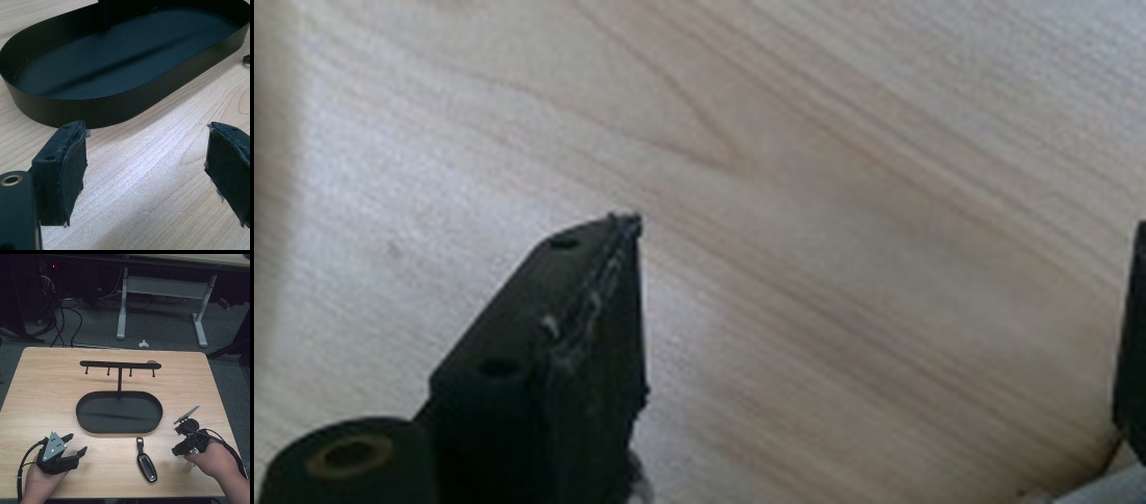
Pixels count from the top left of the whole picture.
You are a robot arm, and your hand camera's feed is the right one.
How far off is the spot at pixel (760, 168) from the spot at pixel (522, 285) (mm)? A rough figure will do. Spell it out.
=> sixty-one millimetres
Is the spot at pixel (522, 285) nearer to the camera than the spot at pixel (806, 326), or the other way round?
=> the spot at pixel (522, 285)
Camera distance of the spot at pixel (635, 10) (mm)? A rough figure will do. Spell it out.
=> one hundred forty millimetres
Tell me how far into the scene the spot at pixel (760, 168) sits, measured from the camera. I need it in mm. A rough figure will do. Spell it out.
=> one hundred forty-one millimetres
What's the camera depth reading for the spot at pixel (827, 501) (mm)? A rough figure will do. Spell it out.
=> one hundred forty-six millimetres
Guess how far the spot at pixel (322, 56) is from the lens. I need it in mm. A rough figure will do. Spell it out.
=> one hundred forty-six millimetres
